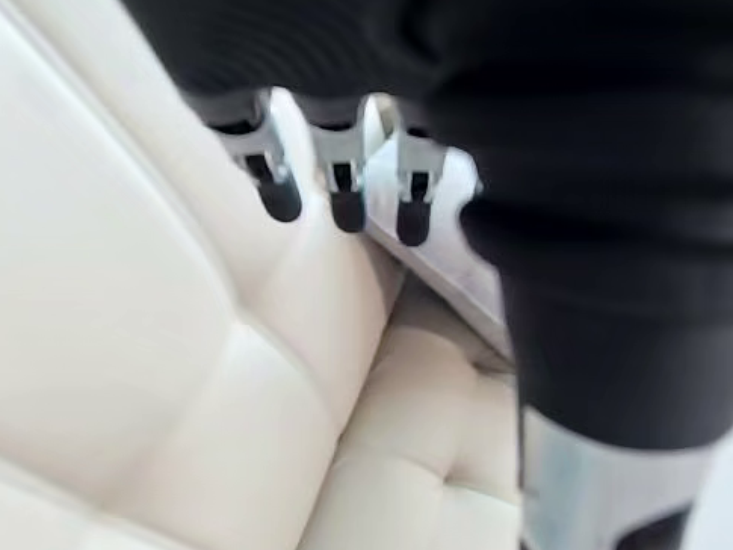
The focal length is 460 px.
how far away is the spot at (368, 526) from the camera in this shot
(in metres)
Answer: 0.574 metres
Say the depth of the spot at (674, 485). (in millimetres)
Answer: 56 millimetres
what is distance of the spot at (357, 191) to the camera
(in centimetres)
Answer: 17.7 centimetres
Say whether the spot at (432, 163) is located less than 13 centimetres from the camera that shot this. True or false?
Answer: false
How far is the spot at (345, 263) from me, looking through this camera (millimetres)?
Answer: 616 millimetres
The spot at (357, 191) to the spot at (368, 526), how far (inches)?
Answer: 21.2 inches
